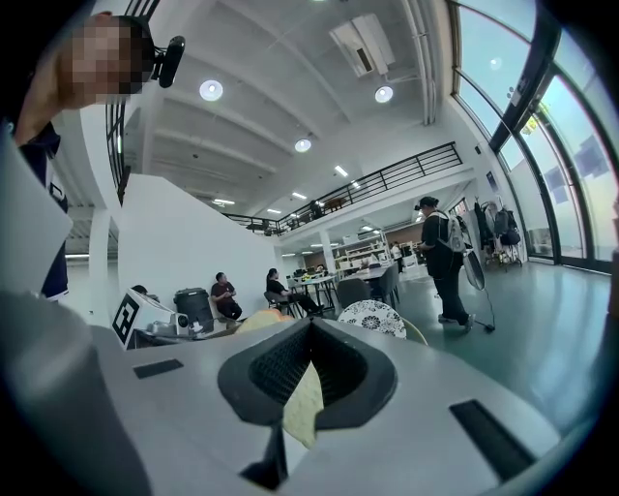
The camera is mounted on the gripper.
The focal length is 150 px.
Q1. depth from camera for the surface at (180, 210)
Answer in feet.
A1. 8

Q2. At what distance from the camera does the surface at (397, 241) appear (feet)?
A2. 20

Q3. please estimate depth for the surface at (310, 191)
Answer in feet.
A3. 18

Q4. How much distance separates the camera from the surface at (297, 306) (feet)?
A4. 10

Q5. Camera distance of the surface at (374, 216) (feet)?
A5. 16

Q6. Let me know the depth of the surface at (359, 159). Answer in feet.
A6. 15

